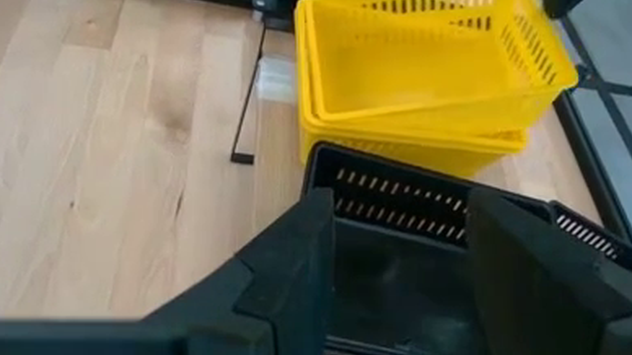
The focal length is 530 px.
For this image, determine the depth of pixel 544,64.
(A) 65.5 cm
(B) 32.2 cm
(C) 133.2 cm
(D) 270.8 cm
B
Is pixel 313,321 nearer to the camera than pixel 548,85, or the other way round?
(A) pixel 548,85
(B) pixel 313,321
B
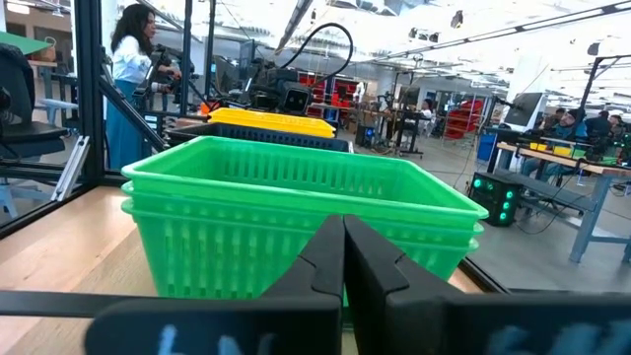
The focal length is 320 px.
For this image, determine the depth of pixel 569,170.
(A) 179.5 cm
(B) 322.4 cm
B
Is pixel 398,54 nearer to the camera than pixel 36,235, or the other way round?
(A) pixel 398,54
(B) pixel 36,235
B
